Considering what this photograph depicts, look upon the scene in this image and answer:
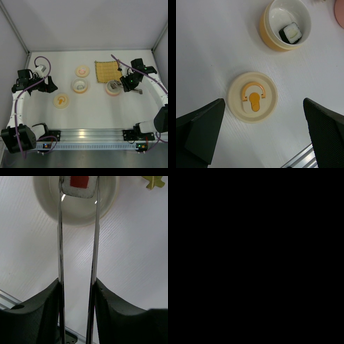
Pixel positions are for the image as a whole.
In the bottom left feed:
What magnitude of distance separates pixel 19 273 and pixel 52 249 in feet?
0.32

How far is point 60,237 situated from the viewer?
25.6 centimetres

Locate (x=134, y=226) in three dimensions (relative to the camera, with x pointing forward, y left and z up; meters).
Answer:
(0.244, -0.089, 0.058)

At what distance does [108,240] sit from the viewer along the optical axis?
0.26 meters

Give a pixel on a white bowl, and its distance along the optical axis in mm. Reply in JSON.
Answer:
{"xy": [108, 200], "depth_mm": 183}

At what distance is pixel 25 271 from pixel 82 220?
6.98 inches

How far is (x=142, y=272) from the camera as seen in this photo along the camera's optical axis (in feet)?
0.94

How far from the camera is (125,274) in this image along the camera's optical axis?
0.950 feet

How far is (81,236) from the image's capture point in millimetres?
256

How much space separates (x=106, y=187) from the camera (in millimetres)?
193

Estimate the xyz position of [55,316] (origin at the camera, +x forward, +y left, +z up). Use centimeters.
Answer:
(10.0, 2.1, -4.2)

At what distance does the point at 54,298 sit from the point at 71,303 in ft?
0.81

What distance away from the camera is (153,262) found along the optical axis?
0.27 m

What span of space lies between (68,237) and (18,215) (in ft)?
0.32

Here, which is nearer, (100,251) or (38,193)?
(38,193)

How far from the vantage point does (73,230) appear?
0.25m

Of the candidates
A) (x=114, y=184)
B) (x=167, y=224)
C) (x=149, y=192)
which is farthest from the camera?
(x=167, y=224)
